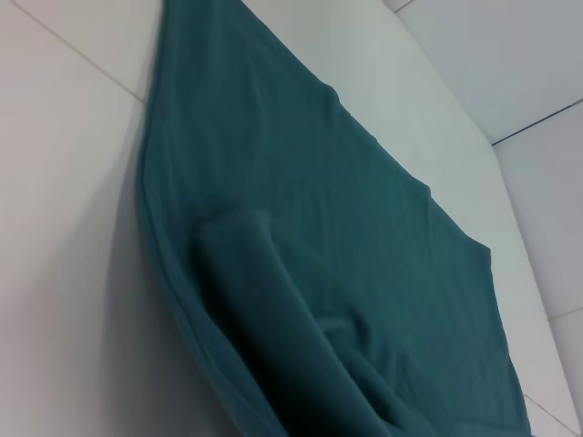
Prompt: Check: point (466, 47) nearer than 140 cm to camera? Write 1 for yes and 0 for no.
Response: 1

Prompt: How far into the scene is point (388, 187), counting from the camera? Report lengths in centimetres. Number only.
Response: 54.1

Prompt: I need to know which of point (517, 423) and point (88, 29) is farther from the camera.
Response: point (517, 423)

